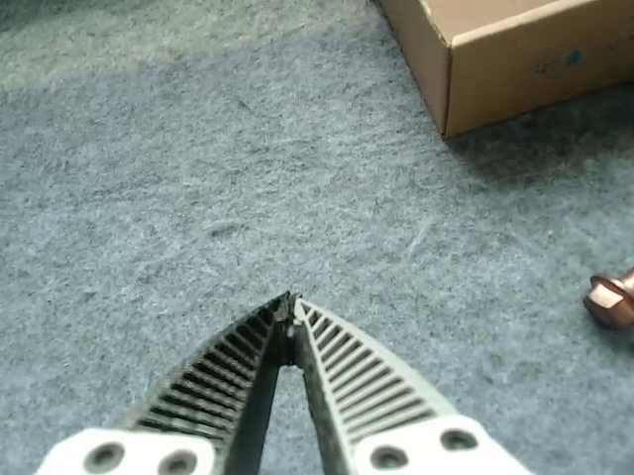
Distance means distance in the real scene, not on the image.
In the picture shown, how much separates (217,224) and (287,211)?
0.107 ft

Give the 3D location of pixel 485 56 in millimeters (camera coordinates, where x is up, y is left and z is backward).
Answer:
(60, -56, -149)

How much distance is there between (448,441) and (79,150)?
0.23 m

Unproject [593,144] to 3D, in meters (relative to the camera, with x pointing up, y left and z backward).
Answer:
(0.036, -0.106, -0.172)

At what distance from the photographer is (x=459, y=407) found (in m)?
0.15

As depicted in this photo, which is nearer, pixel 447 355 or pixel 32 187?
pixel 447 355

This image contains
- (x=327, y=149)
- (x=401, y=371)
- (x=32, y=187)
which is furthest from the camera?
(x=32, y=187)

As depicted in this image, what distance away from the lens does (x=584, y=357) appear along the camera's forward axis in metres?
0.14

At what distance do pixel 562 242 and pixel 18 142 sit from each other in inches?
10.90

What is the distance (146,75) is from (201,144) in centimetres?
6.5

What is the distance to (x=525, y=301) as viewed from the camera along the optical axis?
0.513ft

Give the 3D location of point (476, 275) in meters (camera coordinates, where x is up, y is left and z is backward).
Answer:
(-0.014, -0.058, -0.163)

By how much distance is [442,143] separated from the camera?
188 mm

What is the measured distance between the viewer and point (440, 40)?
14.5 cm

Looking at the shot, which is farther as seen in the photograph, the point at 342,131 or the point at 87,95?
the point at 87,95

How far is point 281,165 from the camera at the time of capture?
0.20 meters

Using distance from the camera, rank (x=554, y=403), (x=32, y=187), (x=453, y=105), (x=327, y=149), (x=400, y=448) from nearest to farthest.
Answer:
1. (x=400, y=448)
2. (x=554, y=403)
3. (x=453, y=105)
4. (x=327, y=149)
5. (x=32, y=187)

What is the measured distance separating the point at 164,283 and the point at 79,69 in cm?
15.6

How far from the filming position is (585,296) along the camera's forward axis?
0.14m

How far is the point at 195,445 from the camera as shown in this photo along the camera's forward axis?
0.07 m

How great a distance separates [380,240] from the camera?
0.582ft

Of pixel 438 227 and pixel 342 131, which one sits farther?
pixel 342 131

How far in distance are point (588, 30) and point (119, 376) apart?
0.704 ft
